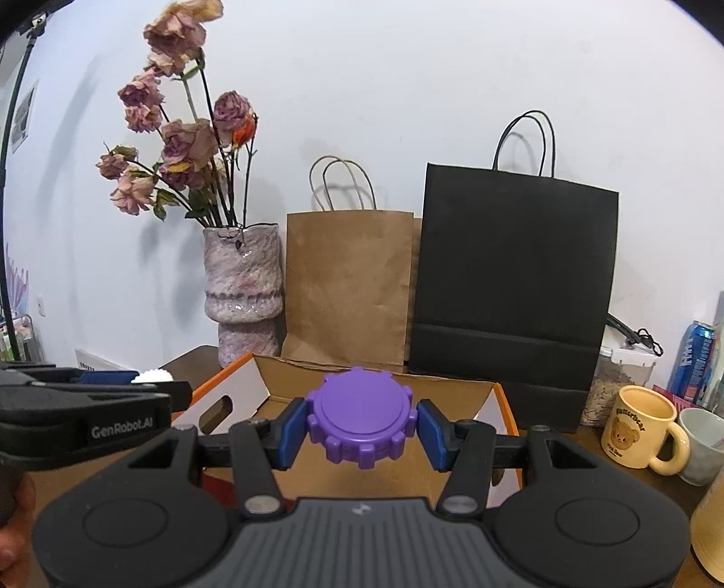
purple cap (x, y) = (361, 424)
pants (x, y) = Pants not visible
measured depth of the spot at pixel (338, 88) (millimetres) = 463
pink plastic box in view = N
